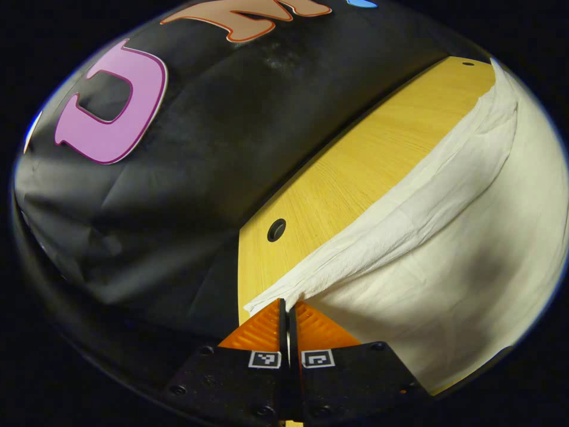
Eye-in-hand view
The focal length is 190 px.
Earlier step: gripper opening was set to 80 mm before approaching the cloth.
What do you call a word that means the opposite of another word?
An antonym

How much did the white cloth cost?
The photo can't tell me what the cloth cost.

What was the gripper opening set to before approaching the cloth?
80 mm

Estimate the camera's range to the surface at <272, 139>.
14.4in

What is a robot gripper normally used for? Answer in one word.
Grasping

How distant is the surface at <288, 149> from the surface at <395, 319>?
15.3in

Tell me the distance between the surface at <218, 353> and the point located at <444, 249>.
7.8in

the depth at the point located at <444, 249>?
5.0in

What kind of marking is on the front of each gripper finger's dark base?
A black-and-white square marker

